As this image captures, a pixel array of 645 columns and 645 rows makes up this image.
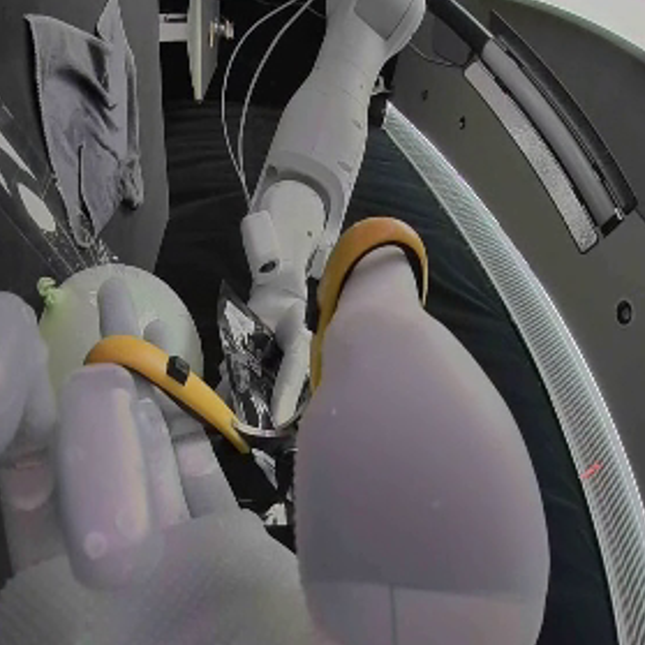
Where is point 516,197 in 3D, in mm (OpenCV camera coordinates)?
(1082, -557, 1550)

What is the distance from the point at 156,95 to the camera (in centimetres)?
55.5

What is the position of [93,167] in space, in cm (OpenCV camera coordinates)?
(-27.6, -16.8, 30.6)

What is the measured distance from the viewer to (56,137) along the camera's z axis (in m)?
0.22

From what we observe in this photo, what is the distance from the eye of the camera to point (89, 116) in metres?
0.28

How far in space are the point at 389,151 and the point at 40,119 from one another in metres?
2.62

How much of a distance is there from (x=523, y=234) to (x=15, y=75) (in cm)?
192.1

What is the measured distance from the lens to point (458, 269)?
1698 millimetres

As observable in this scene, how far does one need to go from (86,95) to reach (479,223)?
6.521ft

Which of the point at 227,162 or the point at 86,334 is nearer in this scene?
the point at 86,334

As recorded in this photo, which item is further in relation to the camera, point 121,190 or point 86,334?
point 121,190

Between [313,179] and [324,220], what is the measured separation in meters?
0.04

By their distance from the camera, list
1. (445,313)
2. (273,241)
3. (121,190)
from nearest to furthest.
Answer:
(273,241) → (121,190) → (445,313)

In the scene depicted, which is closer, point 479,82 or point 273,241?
point 273,241

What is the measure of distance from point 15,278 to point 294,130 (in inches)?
11.80

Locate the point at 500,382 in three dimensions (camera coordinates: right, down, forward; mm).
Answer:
(807, 193, 1300)

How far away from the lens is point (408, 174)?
2275 millimetres

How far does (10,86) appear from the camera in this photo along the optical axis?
0.14 metres

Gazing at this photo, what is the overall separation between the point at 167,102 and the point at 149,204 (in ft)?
6.94

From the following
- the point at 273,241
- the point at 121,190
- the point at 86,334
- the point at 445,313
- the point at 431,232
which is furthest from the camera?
the point at 431,232

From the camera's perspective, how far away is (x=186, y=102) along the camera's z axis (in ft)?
7.03

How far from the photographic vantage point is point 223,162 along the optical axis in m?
1.64

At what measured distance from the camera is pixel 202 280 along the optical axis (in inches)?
42.38
